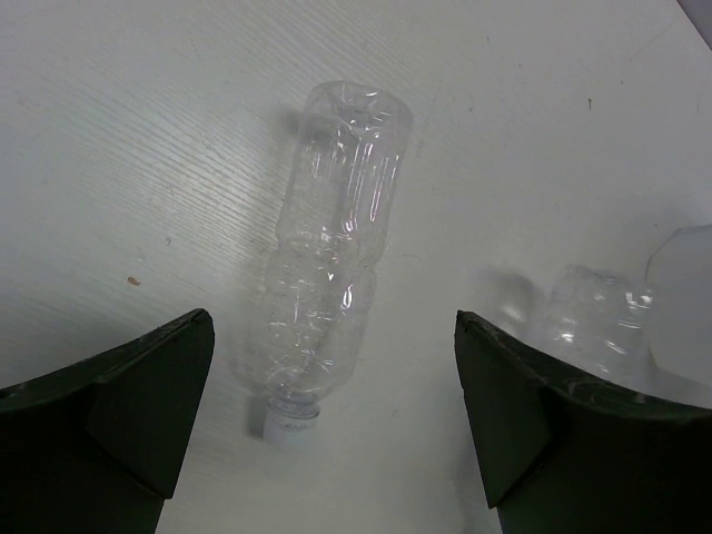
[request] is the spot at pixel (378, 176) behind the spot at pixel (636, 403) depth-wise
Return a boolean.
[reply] True
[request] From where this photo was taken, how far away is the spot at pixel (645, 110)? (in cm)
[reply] I'd say 43.0 centimetres.
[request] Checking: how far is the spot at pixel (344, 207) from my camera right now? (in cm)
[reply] Its depth is about 29.8 centimetres.
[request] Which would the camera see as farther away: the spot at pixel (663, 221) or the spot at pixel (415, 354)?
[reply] The spot at pixel (663, 221) is the farther one.
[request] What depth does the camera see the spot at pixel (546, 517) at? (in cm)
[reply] Roughly 8.3 centimetres from the viewpoint.
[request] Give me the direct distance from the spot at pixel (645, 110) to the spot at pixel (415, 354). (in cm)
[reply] Roughly 34.7 centimetres in a straight line.
